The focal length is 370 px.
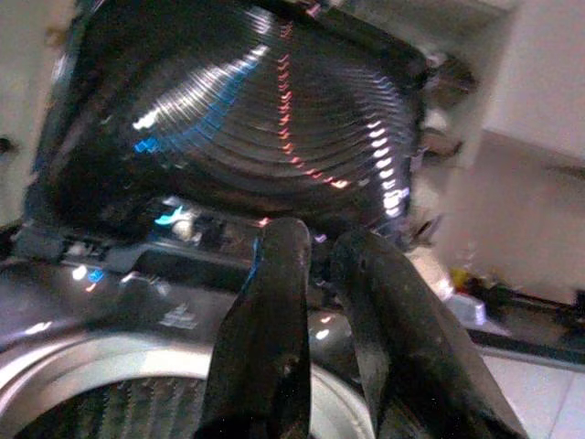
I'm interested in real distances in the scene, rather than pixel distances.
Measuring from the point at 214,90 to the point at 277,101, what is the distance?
72 millimetres

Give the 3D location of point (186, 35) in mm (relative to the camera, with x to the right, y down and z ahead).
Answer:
(-120, -203, 412)

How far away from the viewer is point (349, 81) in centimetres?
45.8

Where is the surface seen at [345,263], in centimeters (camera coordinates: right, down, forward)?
(1.2, 1.1, 8.3)

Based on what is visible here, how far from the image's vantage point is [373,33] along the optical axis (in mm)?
484

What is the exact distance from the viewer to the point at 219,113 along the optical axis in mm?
411

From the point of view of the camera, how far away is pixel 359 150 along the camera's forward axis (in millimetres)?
450

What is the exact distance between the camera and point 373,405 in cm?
6.8

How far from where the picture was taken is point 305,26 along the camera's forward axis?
454 millimetres

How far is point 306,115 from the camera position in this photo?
43.5 cm

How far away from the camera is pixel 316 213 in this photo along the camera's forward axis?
44.5cm

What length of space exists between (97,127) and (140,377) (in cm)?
36.7

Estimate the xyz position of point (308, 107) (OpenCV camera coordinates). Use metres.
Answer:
(0.019, -0.128, 0.436)

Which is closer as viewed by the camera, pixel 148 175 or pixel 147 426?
pixel 148 175

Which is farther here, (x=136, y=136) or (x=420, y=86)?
(x=420, y=86)

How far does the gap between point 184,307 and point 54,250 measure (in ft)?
0.547

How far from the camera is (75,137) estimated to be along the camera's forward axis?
0.389 meters

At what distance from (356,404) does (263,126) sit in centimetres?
36.1

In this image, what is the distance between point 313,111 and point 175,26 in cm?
18.2

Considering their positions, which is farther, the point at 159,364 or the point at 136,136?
the point at 159,364

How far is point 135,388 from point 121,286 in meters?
0.195
